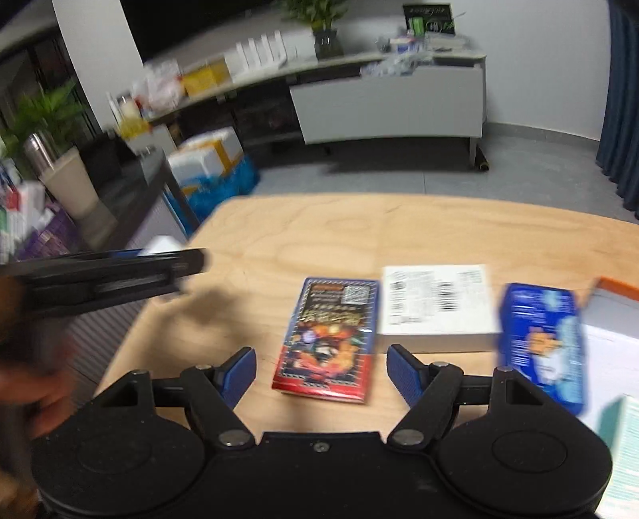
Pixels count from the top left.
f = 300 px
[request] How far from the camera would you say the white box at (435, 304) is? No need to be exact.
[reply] around 18 cm
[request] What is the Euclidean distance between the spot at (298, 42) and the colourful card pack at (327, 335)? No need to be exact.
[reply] around 135 cm
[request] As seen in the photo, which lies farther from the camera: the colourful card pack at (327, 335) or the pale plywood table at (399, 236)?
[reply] the pale plywood table
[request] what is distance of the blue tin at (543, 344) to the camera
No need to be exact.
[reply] around 14 cm
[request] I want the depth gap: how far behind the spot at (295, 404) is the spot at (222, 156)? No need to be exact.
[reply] around 82 cm
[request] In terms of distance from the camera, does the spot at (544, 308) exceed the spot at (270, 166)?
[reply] no
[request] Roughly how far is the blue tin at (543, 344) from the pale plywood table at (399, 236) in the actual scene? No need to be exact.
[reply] around 16 cm
